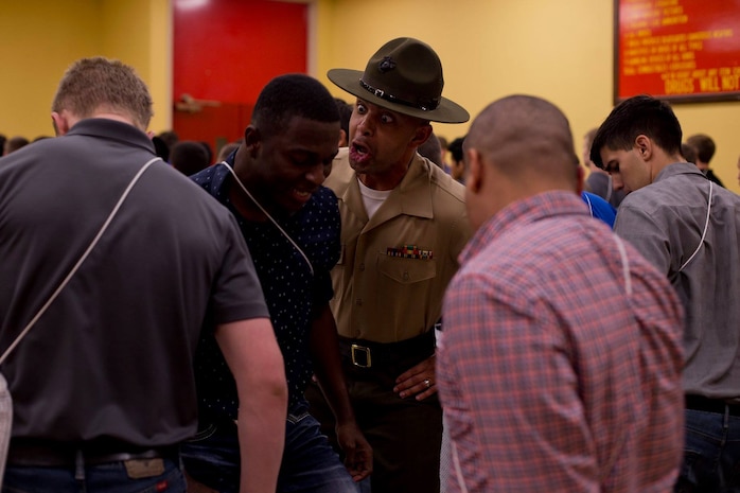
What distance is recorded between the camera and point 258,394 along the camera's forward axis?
1.96m

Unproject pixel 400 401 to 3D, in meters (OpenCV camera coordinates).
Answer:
(0.09, 0.48, 2.93)

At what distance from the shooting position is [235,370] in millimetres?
1945

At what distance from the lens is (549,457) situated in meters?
1.41

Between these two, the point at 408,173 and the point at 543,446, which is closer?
the point at 543,446

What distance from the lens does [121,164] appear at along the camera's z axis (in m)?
1.90

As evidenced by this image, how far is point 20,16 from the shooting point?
407 inches

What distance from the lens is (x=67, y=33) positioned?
10.7 meters

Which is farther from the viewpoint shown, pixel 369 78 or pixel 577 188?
pixel 369 78

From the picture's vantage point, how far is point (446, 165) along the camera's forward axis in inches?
369

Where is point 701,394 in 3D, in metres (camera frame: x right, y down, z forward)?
(1.03, 0.46, 2.91)

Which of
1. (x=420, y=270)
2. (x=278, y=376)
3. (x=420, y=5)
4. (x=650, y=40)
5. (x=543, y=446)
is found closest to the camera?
(x=543, y=446)

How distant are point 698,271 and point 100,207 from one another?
74.5 inches

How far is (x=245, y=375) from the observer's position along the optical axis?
1.94 meters

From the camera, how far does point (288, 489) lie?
246 cm

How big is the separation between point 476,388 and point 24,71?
10093 mm

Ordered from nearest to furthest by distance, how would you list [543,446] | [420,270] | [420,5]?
[543,446] < [420,270] < [420,5]

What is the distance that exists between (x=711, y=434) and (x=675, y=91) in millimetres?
5380

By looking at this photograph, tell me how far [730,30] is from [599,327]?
659cm

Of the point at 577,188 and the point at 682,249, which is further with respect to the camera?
the point at 682,249

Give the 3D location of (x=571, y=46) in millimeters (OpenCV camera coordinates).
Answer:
(1830, -1816, 8484)

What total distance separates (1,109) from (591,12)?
21.0 feet

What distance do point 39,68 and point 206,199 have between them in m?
9.42
